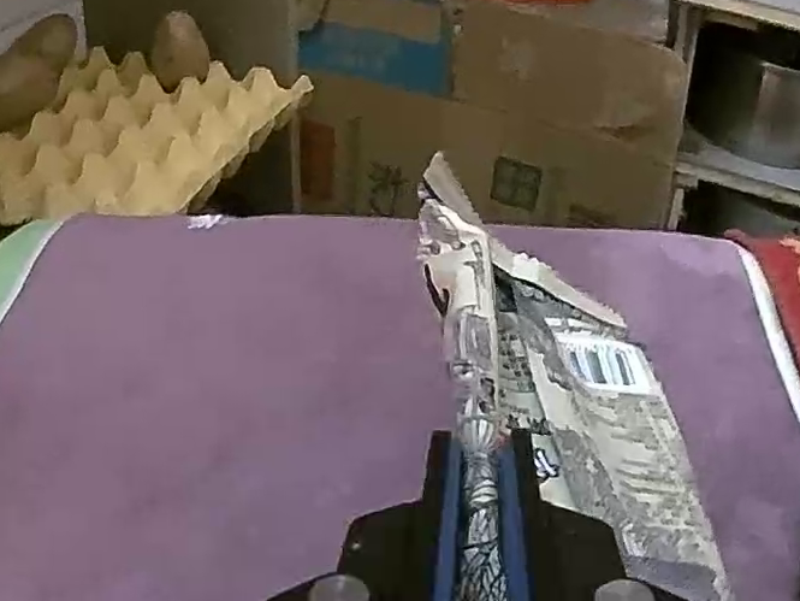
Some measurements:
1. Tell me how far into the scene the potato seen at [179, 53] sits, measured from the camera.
Its depth is about 0.605 metres.
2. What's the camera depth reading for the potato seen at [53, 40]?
Roughly 0.585 metres.
